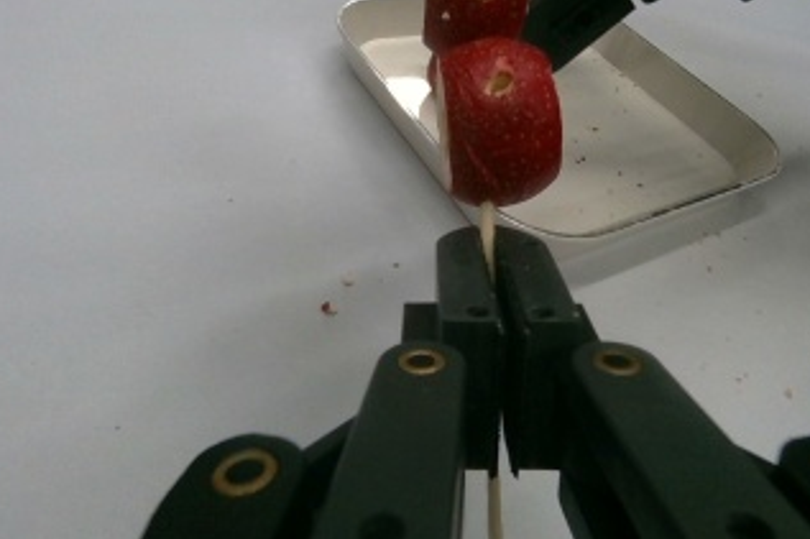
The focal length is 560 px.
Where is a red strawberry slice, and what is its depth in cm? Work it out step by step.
Location: (499, 108)
Endpoints: (490, 38), (509, 203)
Size in pixels = sqrt((509 - 490)^2 + (203 - 38)^2) = 166 px
Real size: about 2.7 cm
Distance from the camera = focal length * real size / size in pixels = 560 * 2.7 / 166 = 9.1 cm
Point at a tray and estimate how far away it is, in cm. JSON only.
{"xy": [668, 149], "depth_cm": 23.7}
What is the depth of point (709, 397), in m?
0.156
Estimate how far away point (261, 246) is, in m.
0.159
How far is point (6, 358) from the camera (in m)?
0.122
